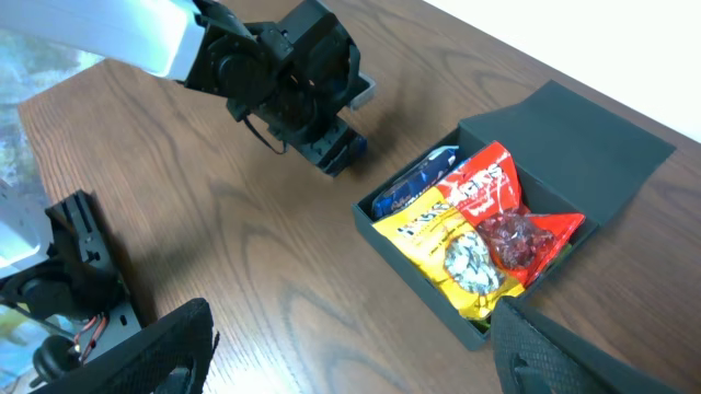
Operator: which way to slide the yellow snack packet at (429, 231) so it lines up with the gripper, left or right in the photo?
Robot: left
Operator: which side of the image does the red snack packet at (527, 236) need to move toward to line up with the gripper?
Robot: left
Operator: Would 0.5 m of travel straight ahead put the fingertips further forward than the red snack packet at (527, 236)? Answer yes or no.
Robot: Yes
